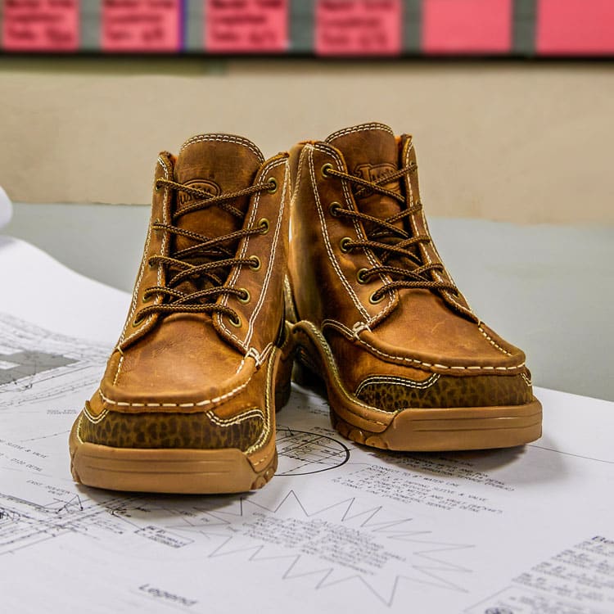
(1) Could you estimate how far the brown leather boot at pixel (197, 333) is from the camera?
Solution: 749 mm
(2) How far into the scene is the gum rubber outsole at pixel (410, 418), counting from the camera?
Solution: 744 mm
